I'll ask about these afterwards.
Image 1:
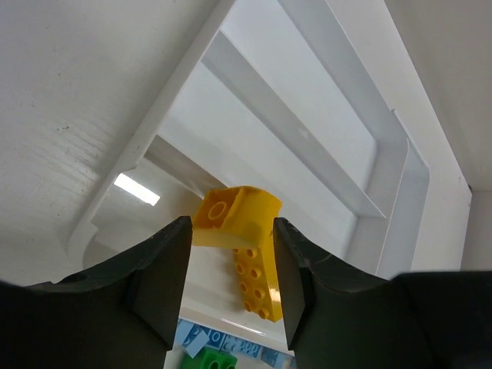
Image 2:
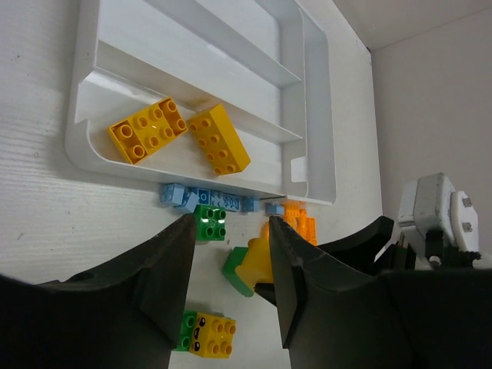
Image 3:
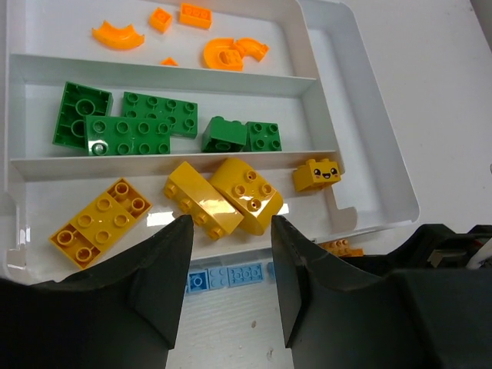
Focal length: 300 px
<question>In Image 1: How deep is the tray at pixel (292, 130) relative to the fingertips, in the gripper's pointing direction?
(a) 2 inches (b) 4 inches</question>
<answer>(b)</answer>
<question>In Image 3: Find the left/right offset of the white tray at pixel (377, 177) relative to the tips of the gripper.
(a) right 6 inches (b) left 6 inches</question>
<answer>(a)</answer>
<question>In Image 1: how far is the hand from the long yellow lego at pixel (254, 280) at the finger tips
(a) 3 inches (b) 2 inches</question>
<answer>(a)</answer>
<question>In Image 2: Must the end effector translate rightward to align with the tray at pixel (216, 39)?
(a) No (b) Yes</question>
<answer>(a)</answer>
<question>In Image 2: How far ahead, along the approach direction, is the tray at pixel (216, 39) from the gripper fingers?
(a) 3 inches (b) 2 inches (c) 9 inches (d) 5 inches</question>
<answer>(c)</answer>
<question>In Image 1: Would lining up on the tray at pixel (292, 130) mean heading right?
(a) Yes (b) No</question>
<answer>(a)</answer>
